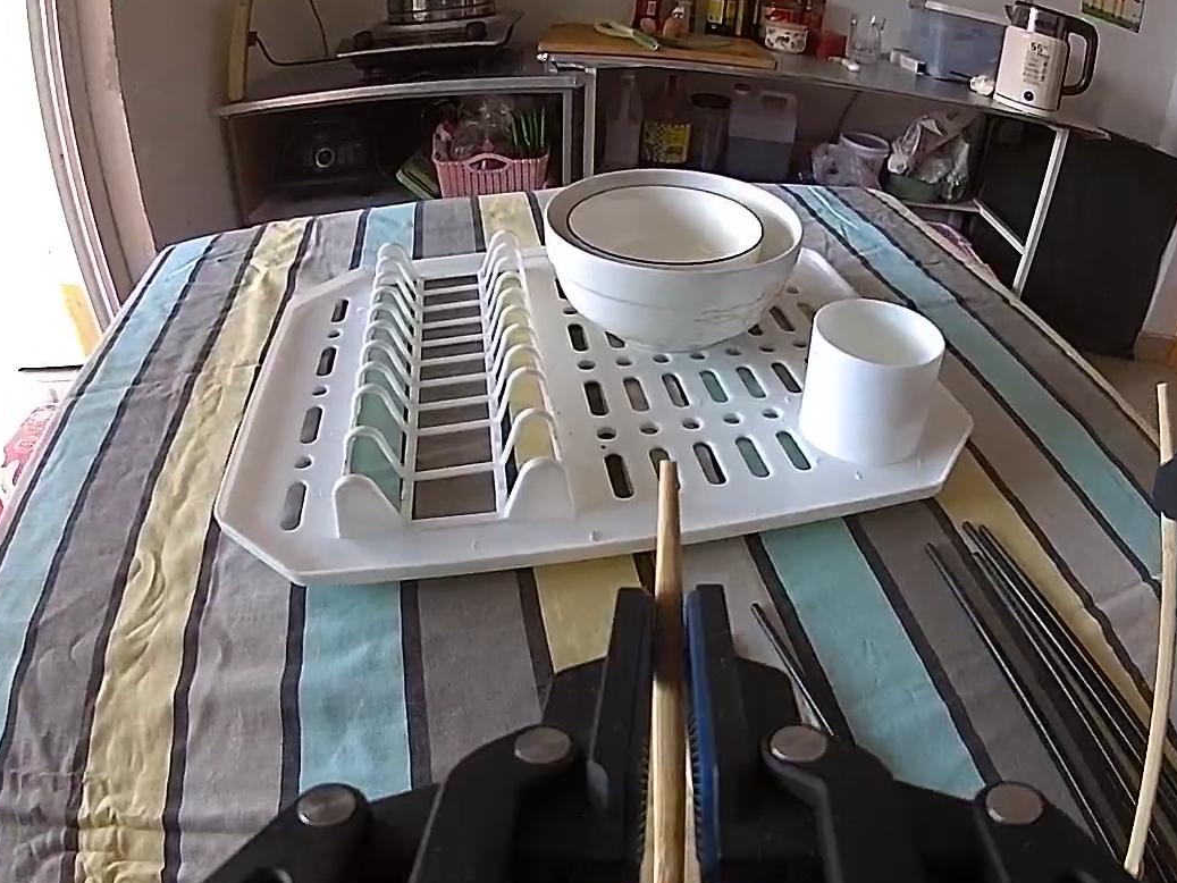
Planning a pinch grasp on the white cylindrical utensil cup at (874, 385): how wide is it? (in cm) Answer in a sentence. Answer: The real width of the white cylindrical utensil cup at (874, 385) is roughly 6.4 cm.
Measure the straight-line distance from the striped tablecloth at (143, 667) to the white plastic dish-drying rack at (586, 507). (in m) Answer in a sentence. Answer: The vector from the striped tablecloth at (143, 667) to the white plastic dish-drying rack at (586, 507) has a length of 0.217 m.
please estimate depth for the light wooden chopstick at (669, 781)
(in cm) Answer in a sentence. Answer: Seen from the camera, the light wooden chopstick at (669, 781) lies at a depth of 10.9 cm.
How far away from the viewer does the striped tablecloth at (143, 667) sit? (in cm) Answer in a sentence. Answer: The striped tablecloth at (143, 667) has a depth from the camera of 22.4 cm.
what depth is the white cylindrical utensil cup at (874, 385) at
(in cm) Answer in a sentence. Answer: Seen from the camera, the white cylindrical utensil cup at (874, 385) lies at a depth of 31.4 cm.
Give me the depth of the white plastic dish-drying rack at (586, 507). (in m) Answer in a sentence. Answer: The range from the camera to the white plastic dish-drying rack at (586, 507) is 0.312 m.
